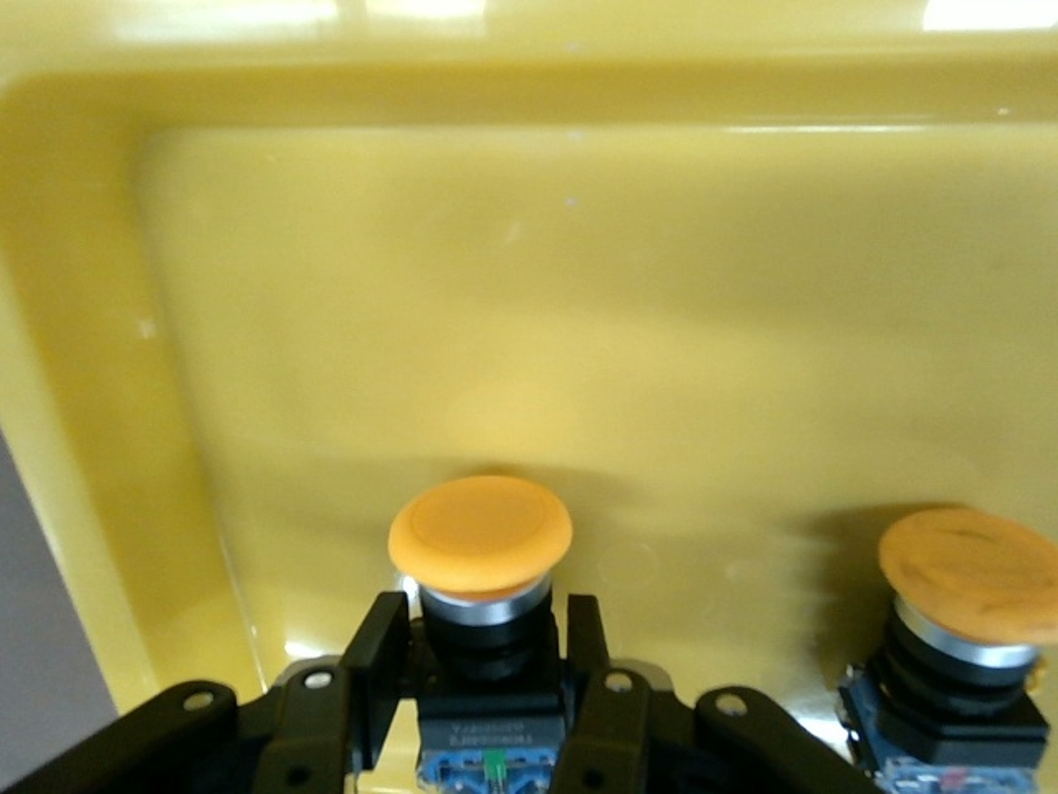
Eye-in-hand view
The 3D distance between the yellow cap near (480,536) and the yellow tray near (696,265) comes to 3 inches.
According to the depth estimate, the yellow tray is 5 inches from the camera.
